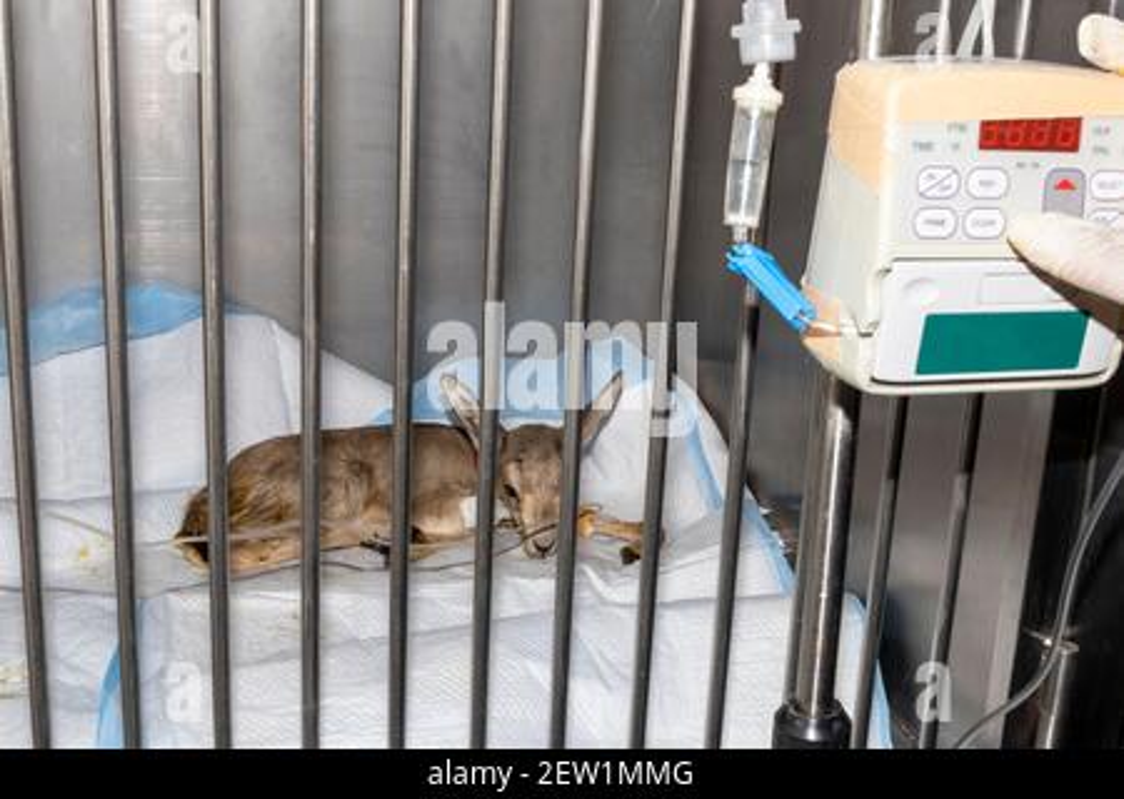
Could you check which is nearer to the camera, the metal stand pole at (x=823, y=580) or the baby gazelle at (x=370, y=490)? The metal stand pole.
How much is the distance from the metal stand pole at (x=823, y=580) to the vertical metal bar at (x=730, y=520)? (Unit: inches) 7.4 inches.
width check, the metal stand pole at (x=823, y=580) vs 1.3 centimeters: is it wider Yes.
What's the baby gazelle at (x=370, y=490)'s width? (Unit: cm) 13.2 centimeters.
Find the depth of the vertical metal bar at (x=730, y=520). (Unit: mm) 1321 millimeters.
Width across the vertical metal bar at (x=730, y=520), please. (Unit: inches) 0.4 inches.
